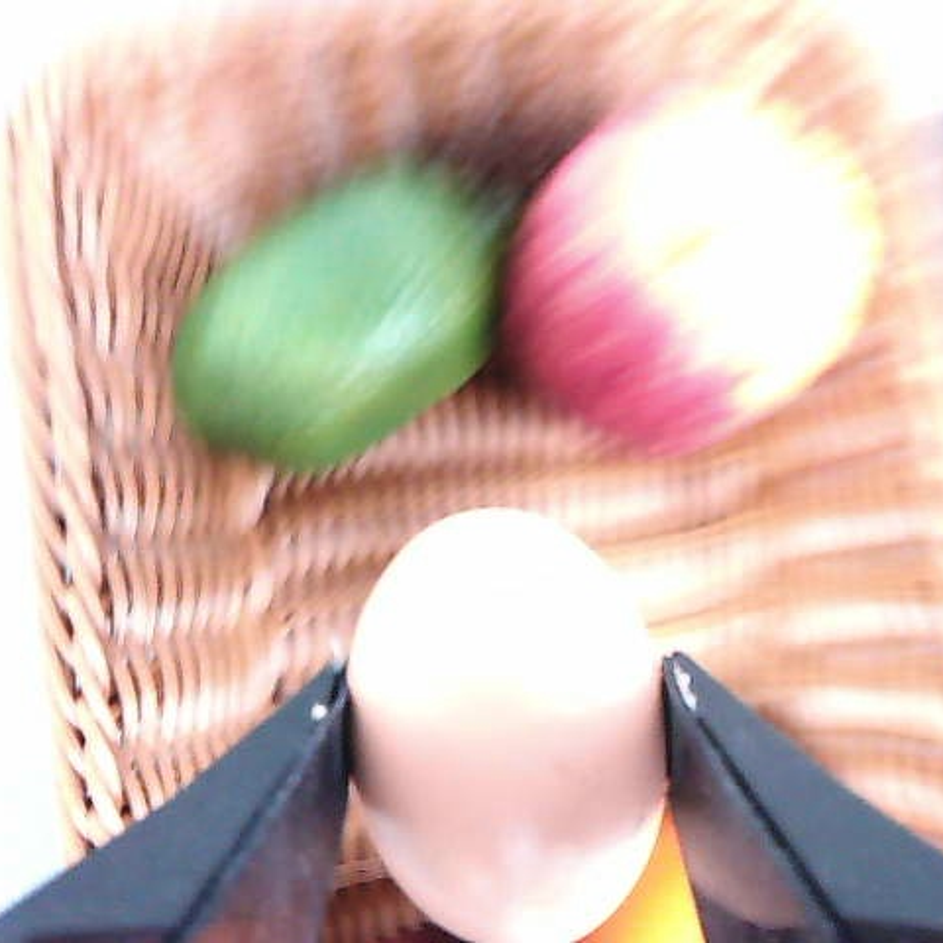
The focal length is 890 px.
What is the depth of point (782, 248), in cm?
18.1
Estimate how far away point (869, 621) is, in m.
0.210
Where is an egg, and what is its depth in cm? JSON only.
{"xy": [503, 714], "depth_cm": 10.7}
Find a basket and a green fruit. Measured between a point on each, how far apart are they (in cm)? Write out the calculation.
Basket: pixel (118, 649), depth ≈ 18.1 cm
Green fruit: pixel (338, 336), depth ≈ 18.6 cm
Difference in the image plane ≈ 7.7 cm
Depth difference = 18.6 - 18.1 = 0.5 cm
Straight-line distance = √(difference in the image plane² + depth difference²) = √(7.7² + 0.5²) = 7.7 cm
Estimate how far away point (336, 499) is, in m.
0.235
